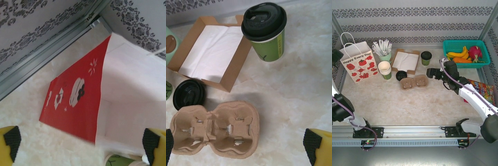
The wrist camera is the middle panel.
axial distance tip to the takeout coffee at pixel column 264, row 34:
7.5 inches.
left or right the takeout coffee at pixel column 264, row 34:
Right.
